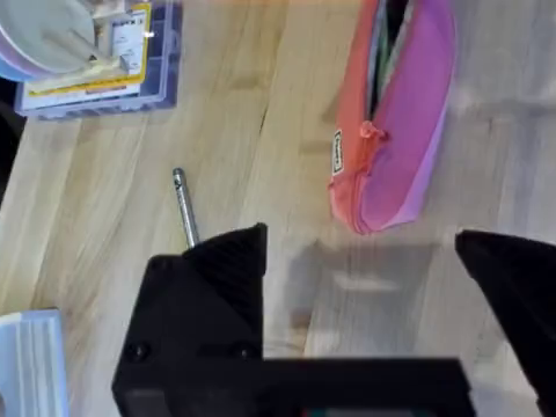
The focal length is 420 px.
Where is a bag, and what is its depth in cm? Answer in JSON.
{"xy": [383, 150], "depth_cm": 31.0}
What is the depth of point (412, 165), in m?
0.34
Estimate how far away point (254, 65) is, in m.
0.45
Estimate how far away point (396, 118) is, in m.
0.32
